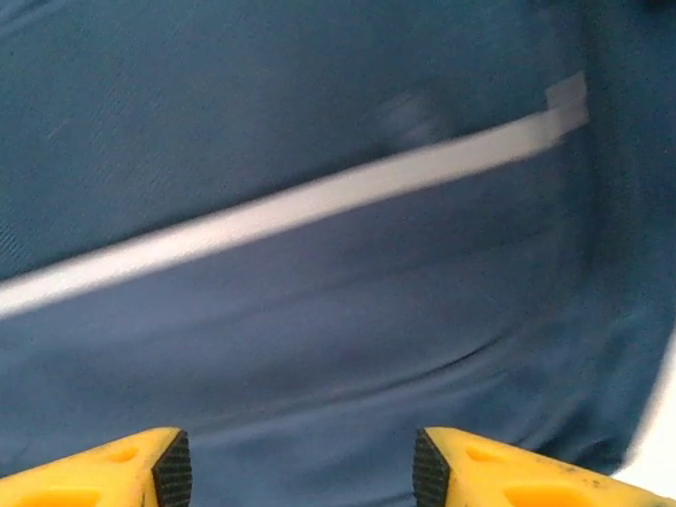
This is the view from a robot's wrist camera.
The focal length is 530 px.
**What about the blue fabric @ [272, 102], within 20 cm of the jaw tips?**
Yep

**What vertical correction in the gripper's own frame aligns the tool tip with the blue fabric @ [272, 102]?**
Up by 4.0 cm

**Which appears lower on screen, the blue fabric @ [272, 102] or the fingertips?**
The fingertips

